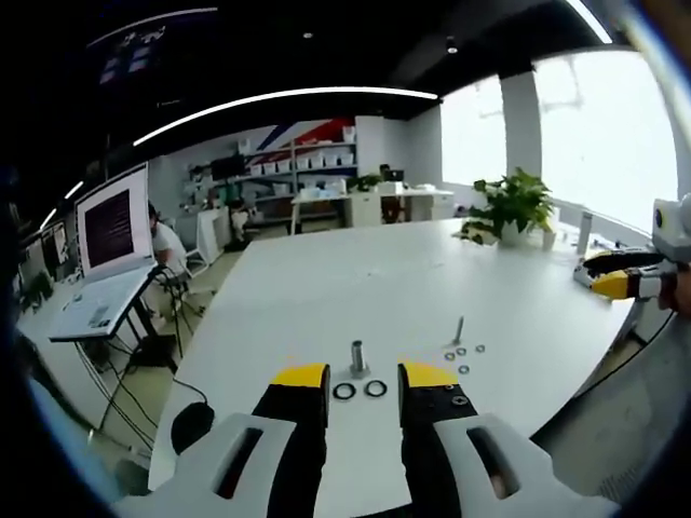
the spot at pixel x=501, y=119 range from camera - 87.6 inches.
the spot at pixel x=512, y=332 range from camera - 14.9 inches.
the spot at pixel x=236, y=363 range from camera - 13.9 inches.
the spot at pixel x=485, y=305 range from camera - 18.8 inches.
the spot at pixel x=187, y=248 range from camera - 67.2 inches.
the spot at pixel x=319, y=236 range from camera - 43.3 inches.
